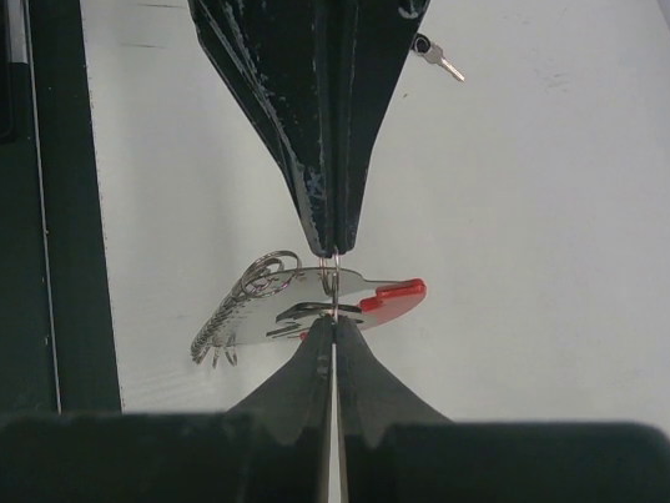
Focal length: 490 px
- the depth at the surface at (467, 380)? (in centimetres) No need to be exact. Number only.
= 39
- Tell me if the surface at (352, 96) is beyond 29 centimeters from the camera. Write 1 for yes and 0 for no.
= 0
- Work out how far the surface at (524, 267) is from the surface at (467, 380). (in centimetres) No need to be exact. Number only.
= 12
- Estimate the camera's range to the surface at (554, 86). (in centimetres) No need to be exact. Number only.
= 54
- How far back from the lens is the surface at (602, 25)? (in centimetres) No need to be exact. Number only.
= 60
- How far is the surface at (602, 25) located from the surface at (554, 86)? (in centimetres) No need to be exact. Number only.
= 14
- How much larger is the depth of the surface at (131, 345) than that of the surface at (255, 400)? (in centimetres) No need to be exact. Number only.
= 24
